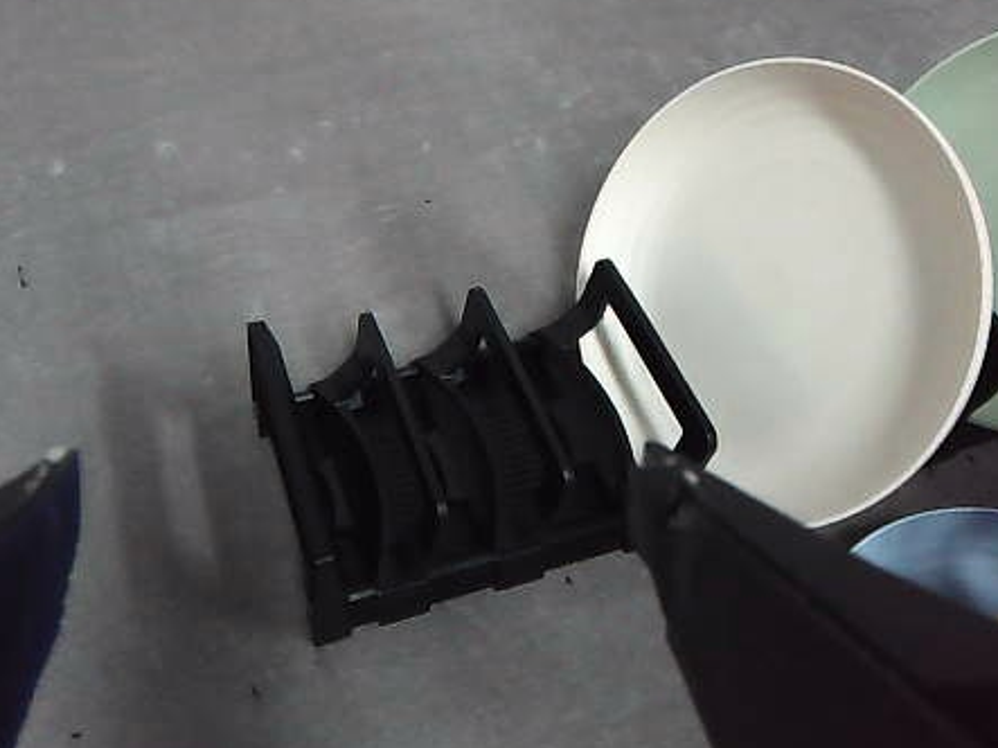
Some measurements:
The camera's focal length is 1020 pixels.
Question: How far in the gripper's pointing direction does the rack at (456,456) lie beyond the fingertips?
Answer: 31.1 centimetres.

Question: Which way, and how far, should the hand shift sideways to be centered on the rack at (456,456)?
Answer: 4.6 centimetres to the right.

